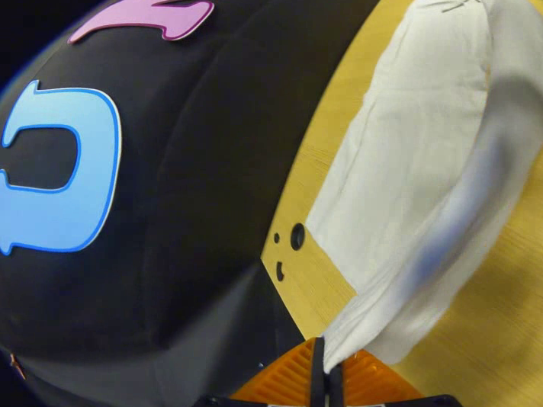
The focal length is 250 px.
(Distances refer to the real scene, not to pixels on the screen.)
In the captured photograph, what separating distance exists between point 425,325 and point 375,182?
0.203m

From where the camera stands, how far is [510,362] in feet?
0.259

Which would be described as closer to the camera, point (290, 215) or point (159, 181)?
point (159, 181)

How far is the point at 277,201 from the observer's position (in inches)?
21.91

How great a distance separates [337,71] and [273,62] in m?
0.166

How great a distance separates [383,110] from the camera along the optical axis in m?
0.301

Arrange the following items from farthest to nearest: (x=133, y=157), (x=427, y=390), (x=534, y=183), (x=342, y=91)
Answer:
(x=342, y=91), (x=133, y=157), (x=427, y=390), (x=534, y=183)

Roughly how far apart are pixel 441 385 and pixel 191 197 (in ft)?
1.570

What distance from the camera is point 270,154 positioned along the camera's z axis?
0.491m

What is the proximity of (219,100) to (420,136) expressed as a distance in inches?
12.61

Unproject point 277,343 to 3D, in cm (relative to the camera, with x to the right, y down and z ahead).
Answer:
(-0.2, 41.5, 55.0)

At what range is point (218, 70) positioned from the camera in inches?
13.96

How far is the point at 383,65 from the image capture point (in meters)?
0.315

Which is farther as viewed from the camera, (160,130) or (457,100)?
(160,130)

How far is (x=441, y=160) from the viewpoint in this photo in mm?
205

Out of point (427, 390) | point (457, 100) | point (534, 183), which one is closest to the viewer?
point (534, 183)

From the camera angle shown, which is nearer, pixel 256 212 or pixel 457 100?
pixel 457 100

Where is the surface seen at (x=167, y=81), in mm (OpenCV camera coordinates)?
(-180, -225, 324)

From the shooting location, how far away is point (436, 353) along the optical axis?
0.149m

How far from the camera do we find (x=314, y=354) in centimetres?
10.2

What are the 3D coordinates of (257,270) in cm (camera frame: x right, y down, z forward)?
(-4.0, 19.0, 60.0)

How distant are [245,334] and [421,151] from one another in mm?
587

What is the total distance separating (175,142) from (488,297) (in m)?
0.469
